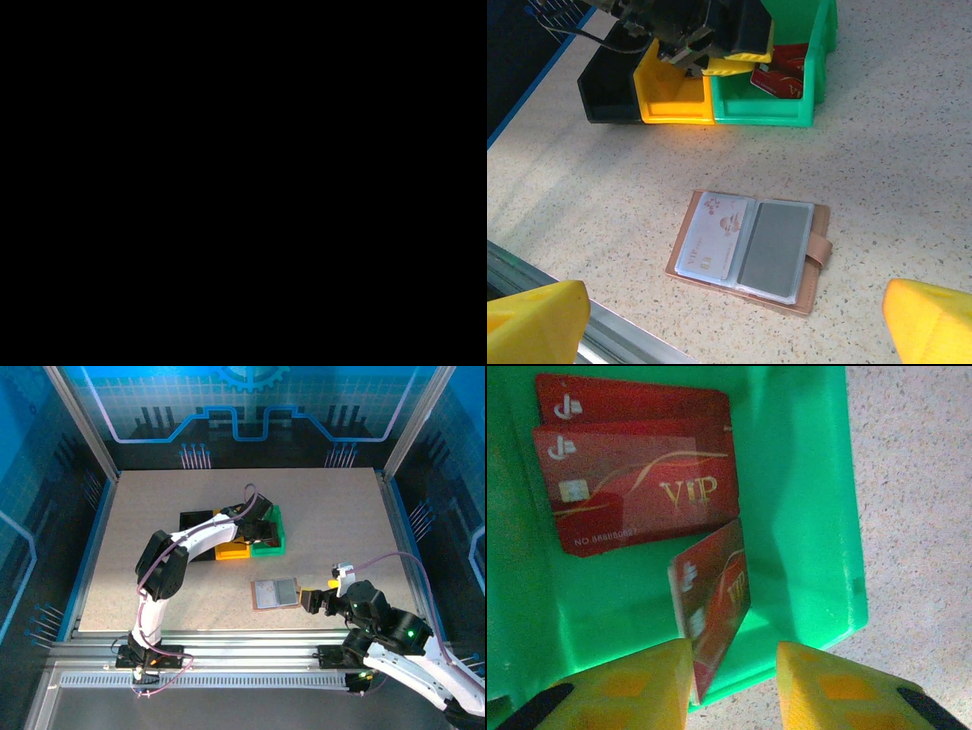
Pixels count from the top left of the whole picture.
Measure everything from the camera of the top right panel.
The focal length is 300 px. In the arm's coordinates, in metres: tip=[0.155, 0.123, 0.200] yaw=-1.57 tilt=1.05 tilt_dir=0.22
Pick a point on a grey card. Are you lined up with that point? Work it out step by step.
Grey card: at (779, 246)
Going straight down, the gripper lands at: (817, 338)
Gap right in the image ~ -0.021 m
Gap up in the image ~ 0.078 m
Image right, in the arm's axes = (cos(yaw), sin(yaw)) = (cos(-1.57), sin(-1.57)) = (0.001, -1.000)
Image up, in the arm's axes = (-sin(yaw), cos(yaw)) = (1.000, 0.001)
Move = gap right * image right + gap up * image up = -0.021 * (0.001, -1.000) + 0.078 * (1.000, 0.001) = (0.078, 0.021) m
New position = tip + move = (0.155, 0.123) + (0.078, 0.021) = (0.233, 0.144) m
Length of the move = sqrt(0.078**2 + 0.021**2) = 0.081 m
Lined up (within 0.02 m)? 0.081 >= 0.02, so no
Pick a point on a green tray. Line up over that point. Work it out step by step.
Green tray: at (771, 110)
Going straight down, the gripper lands at: (817, 338)
Gap right in the image ~ -0.009 m
Gap up in the image ~ 0.225 m
Image right, in the arm's axes = (cos(yaw), sin(yaw)) = (cos(-1.57), sin(-1.57)) = (0.001, -1.000)
Image up, in the arm's axes = (-sin(yaw), cos(yaw)) = (1.000, 0.001)
Move = gap right * image right + gap up * image up = -0.009 * (0.001, -1.000) + 0.225 * (1.000, 0.001) = (0.225, 0.009) m
New position = tip + move = (0.155, 0.123) + (0.225, 0.009) = (0.380, 0.132) m
Length of the move = sqrt(0.225**2 + 0.009**2) = 0.225 m
Lined up already (within 0.02 m)? 0.225 >= 0.02, so no
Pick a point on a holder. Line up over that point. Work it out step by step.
Holder: at (820, 247)
Going straight down, the gripper lands at: (817, 338)
Gap right in the image ~ 0.016 m
Gap up in the image ~ 0.072 m
Image right, in the arm's axes = (cos(yaw), sin(yaw)) = (cos(-1.57), sin(-1.57)) = (0.001, -1.000)
Image up, in the arm's axes = (-sin(yaw), cos(yaw)) = (1.000, 0.001)
Move = gap right * image right + gap up * image up = 0.016 * (0.001, -1.000) + 0.072 * (1.000, 0.001) = (0.072, -0.016) m
New position = tip + move = (0.155, 0.123) + (0.072, -0.016) = (0.227, 0.107) m
Length of the move = sqrt(0.072**2 + (-0.016)**2) = 0.074 m
Lined up already (within 0.02 m)? 0.074 >= 0.02, so no
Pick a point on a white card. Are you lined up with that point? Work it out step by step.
White card: at (714, 235)
Going straight down, the gripper lands at: (817, 338)
Gap right in the image ~ -0.089 m
Gap up in the image ~ 0.101 m
Image right, in the arm's axes = (cos(yaw), sin(yaw)) = (cos(-1.57), sin(-1.57)) = (0.001, -1.000)
Image up, in the arm's axes = (-sin(yaw), cos(yaw)) = (1.000, 0.001)
Move = gap right * image right + gap up * image up = -0.089 * (0.001, -1.000) + 0.101 * (1.000, 0.001) = (0.101, 0.089) m
New position = tip + move = (0.155, 0.123) + (0.101, 0.089) = (0.256, 0.212) m
Length of the move = sqrt(0.101**2 + 0.089**2) = 0.135 m
Lined up (within 0.02 m)? 0.135 >= 0.02, so no
